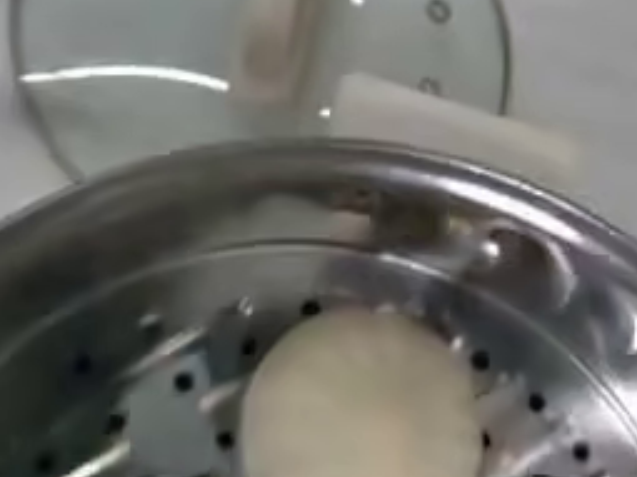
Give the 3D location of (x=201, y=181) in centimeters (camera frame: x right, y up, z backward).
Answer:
(-3.2, 1.5, -22.6)

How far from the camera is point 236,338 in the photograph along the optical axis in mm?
271

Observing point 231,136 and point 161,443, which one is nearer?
point 161,443

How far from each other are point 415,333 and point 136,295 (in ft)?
0.287

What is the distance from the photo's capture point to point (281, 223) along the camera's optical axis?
0.839 feet

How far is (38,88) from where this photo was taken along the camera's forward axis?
1.456 feet

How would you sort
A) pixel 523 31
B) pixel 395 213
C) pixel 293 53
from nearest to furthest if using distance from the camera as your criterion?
pixel 395 213 < pixel 293 53 < pixel 523 31

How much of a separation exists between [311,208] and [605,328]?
3.88 inches

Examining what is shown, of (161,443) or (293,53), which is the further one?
(293,53)

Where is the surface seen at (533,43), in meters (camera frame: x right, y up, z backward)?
(0.130, 0.117, -0.500)

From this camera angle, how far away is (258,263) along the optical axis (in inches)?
10.61

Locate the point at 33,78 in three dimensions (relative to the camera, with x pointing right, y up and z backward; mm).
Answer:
(-151, 84, -445)

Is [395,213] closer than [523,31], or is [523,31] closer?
[395,213]

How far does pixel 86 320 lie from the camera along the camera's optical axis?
24.7 centimetres

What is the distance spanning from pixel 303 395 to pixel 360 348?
21 mm

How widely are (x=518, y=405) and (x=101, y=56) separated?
0.989ft

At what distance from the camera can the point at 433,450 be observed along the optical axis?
0.733 ft

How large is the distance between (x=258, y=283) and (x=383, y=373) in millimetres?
64

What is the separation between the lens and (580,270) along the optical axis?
0.239 meters

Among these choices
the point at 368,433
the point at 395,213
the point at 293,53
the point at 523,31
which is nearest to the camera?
the point at 368,433

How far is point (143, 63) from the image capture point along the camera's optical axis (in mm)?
456

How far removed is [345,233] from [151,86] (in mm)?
228

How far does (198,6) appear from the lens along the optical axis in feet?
1.549
